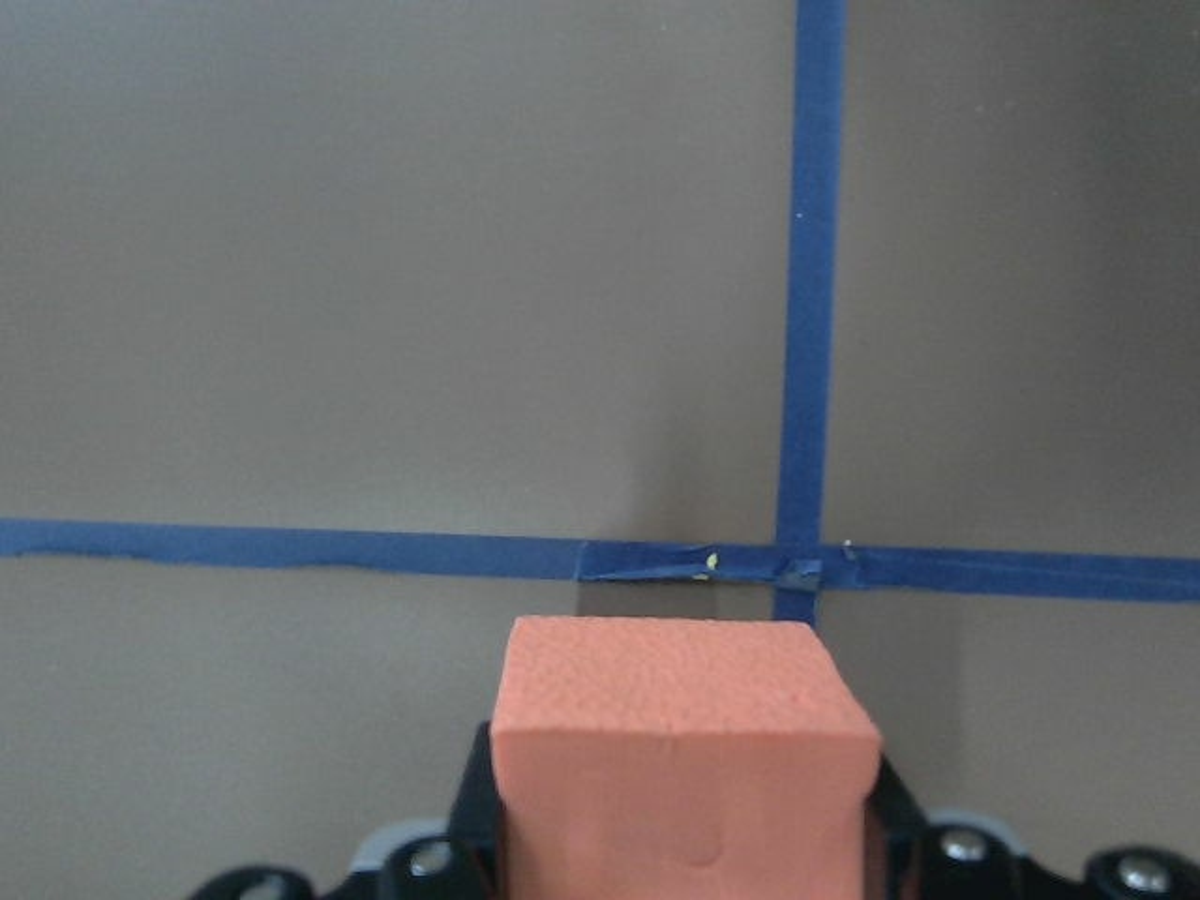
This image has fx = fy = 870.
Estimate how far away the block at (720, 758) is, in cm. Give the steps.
True span ≈ 5.6 cm
Edges: (494, 758), (878, 758)
Span in pixels = 878 - 494 = 384 px
Distance = focal length * true span / span in pixels = 870 * 5.6 / 384 = 12.7 cm
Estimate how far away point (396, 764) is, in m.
0.22
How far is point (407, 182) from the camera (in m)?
0.21
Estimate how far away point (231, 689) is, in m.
0.22
